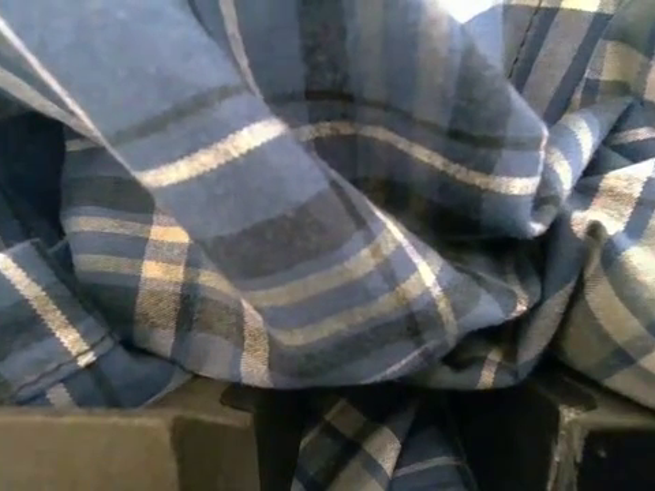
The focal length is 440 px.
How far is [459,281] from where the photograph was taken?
63 mm

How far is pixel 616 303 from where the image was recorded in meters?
0.06

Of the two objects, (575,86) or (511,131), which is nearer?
(511,131)

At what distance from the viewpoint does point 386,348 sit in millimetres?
64

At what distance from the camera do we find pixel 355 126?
2.69 inches

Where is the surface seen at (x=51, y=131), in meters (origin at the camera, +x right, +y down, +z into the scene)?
(-0.046, -0.019, 0.073)

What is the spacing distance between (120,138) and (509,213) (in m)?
0.05

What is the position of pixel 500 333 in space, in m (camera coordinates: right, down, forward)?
(0.028, 0.014, 0.071)

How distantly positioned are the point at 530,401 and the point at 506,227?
0.03 m

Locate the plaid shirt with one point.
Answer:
[359, 443]

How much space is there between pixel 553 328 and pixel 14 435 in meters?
0.07

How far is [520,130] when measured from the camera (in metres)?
0.06

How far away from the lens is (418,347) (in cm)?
6.4

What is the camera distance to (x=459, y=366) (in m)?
0.07

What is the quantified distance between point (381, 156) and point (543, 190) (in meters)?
0.03

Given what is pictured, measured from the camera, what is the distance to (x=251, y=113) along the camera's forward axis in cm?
5.5

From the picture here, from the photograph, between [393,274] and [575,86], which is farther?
[575,86]
